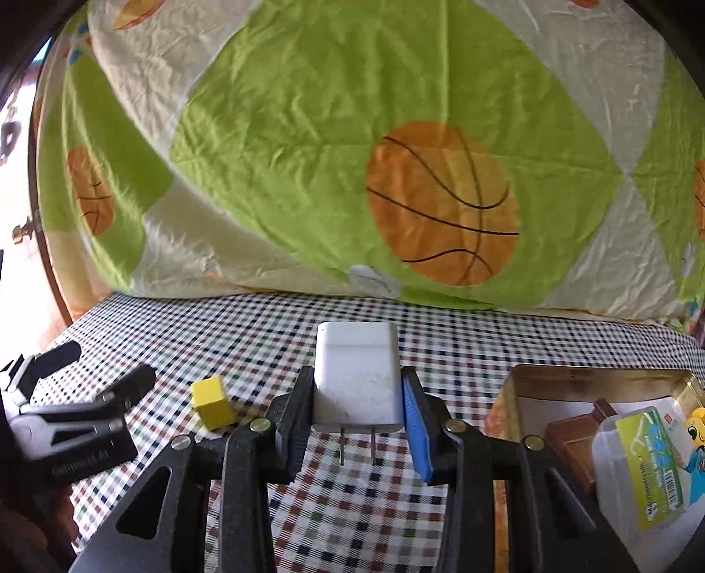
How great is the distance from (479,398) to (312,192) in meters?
0.24

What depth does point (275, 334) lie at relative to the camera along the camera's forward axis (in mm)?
280

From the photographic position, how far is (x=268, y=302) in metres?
0.33

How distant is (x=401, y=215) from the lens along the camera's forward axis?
236 millimetres

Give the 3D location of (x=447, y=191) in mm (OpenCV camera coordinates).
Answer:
(82, -101, 220)

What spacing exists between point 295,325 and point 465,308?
7.82 inches

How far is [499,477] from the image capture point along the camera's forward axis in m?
0.06

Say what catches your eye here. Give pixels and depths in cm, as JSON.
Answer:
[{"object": "checked tablecloth", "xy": [273, 334], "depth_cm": 27.8}]

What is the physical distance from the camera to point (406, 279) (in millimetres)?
278

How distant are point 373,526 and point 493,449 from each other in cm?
10.3

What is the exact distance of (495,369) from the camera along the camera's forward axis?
0.23 m

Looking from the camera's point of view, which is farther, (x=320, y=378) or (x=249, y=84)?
(x=249, y=84)

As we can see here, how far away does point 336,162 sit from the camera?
8.60 inches

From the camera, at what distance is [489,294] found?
27.3cm

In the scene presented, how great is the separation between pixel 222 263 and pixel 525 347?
370mm

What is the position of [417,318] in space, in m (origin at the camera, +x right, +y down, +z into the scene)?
(0.070, 0.017, 0.301)

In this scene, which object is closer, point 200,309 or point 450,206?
point 450,206

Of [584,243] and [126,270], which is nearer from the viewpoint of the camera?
[584,243]
